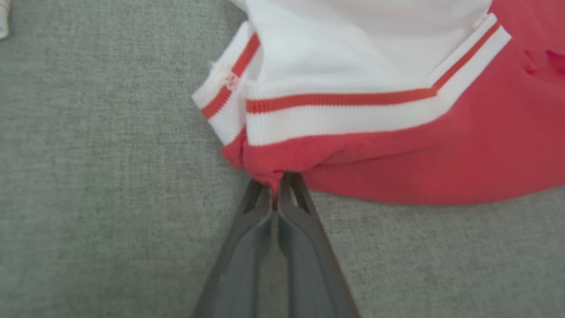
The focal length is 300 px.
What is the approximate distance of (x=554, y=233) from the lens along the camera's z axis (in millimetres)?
127

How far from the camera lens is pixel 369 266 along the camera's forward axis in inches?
3.87

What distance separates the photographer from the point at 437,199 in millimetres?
112

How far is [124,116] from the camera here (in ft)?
0.301

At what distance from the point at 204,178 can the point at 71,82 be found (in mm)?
55

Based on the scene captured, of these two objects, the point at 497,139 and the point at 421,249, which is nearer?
the point at 421,249

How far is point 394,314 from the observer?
0.316 feet

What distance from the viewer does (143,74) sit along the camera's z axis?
0.326 feet

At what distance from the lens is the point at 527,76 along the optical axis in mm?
142

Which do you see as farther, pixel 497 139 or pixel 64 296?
pixel 497 139

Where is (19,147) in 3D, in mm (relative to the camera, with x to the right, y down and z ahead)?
(-76, -3, 80)

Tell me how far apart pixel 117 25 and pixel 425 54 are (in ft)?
0.410

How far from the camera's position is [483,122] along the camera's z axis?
0.417 feet

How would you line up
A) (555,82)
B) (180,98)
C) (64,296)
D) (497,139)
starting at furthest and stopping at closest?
(555,82), (497,139), (180,98), (64,296)

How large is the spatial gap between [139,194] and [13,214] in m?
0.032

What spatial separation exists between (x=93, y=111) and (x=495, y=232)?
15.1 centimetres

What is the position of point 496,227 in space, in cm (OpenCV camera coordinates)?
(8.3, 2.7, 11.8)
